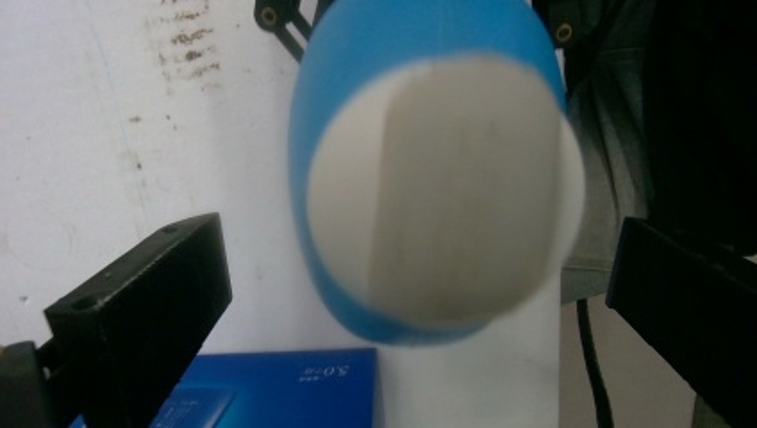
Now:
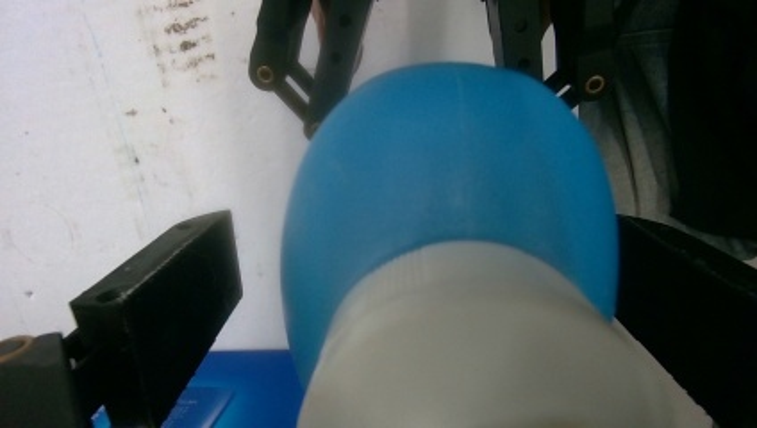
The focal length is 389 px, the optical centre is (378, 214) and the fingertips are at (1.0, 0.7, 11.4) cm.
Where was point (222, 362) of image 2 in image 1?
[222, 364]
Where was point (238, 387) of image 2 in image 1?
[239, 388]
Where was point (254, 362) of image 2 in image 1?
[254, 364]
